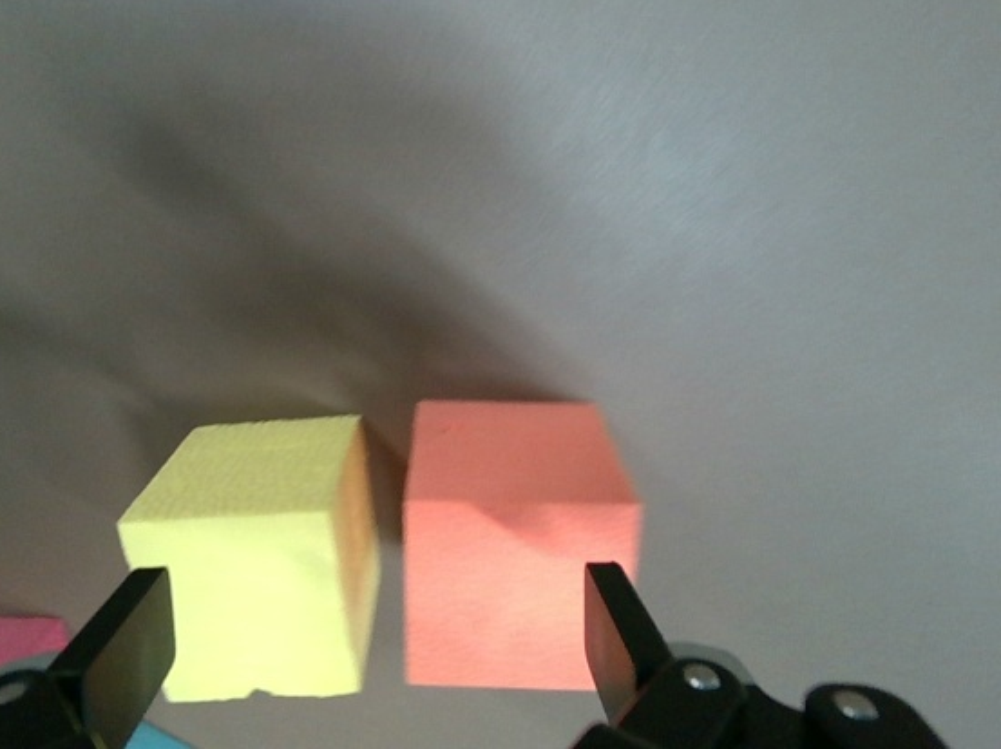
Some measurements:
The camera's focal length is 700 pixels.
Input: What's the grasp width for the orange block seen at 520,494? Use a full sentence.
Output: The true width of the orange block seen at 520,494 is 6 cm.
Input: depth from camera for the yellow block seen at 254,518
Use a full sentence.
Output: From where the picture was taken, the yellow block seen at 254,518 is about 18 cm away.
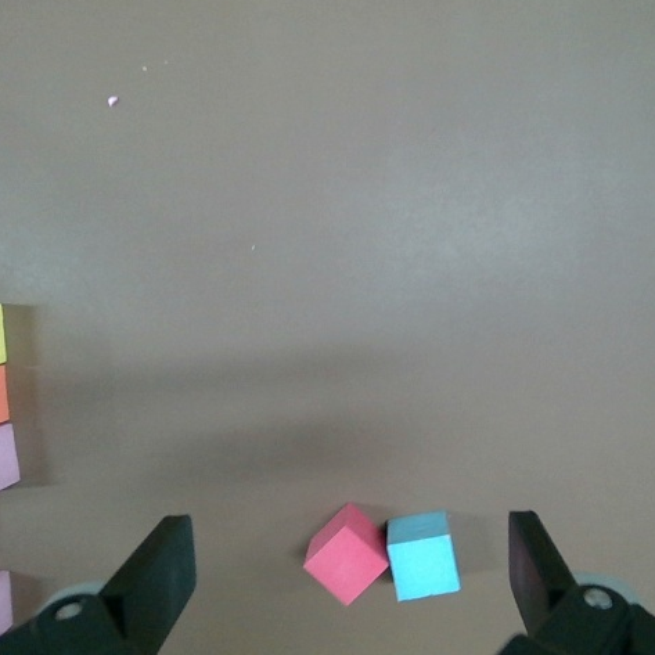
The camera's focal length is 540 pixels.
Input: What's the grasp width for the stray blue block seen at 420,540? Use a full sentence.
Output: The true width of the stray blue block seen at 420,540 is 6 cm.
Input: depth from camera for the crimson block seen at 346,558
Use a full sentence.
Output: From where the picture was taken, the crimson block seen at 346,558 is about 52 cm away.
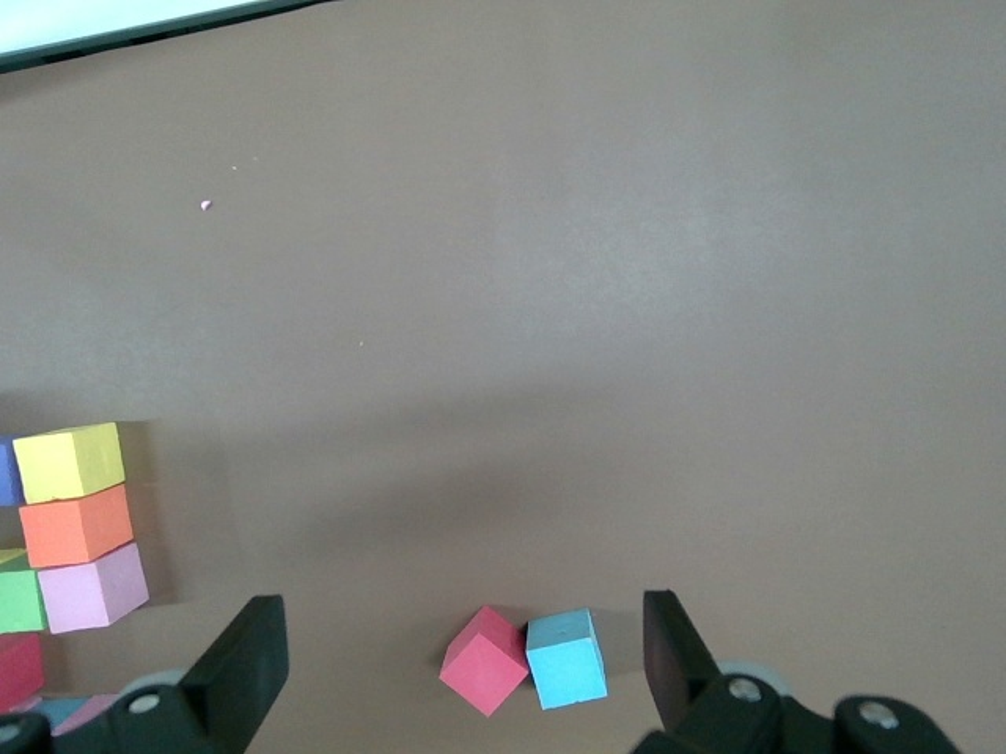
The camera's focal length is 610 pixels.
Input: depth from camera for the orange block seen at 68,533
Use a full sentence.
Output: From where the picture was taken, the orange block seen at 68,533 is about 57 cm away.
